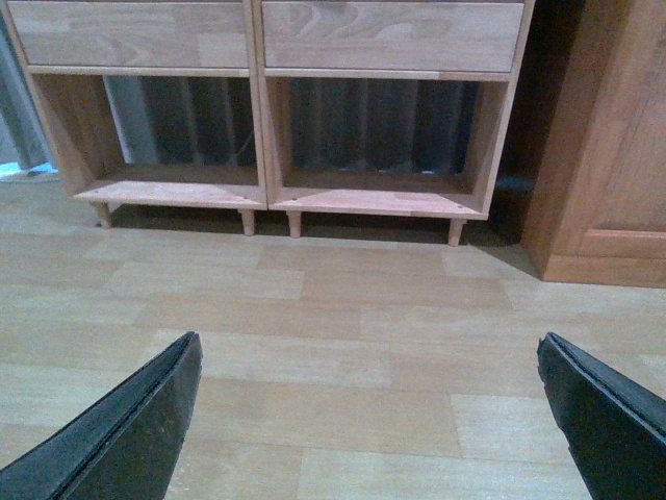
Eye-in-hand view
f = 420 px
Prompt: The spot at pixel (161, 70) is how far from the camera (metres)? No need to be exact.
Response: 0.97 m

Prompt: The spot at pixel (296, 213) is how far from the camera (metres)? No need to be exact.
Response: 1.16 m

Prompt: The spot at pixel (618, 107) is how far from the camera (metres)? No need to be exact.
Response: 0.82 m

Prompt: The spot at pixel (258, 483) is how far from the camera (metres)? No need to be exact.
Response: 0.61 m

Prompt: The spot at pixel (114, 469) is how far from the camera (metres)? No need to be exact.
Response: 0.07 m

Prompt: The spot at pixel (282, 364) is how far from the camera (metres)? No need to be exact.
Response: 0.80 m

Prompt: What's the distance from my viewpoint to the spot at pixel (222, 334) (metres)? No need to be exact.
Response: 0.86 m

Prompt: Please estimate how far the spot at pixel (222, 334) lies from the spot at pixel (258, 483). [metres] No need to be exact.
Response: 0.33 m

